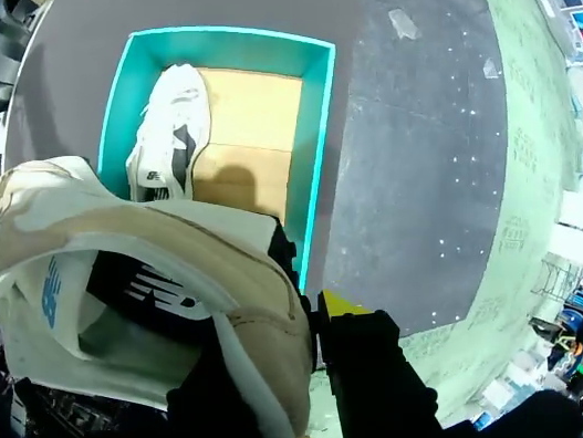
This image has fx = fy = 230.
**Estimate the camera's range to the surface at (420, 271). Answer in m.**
Roughly 1.40 m.

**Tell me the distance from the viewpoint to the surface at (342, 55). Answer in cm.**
Around 38 cm.

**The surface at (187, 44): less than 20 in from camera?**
yes

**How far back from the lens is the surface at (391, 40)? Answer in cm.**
Roughly 39 cm.

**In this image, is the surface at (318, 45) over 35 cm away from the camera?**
no

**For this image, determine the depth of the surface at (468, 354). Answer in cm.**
The camera is 198 cm from the surface at (468, 354).

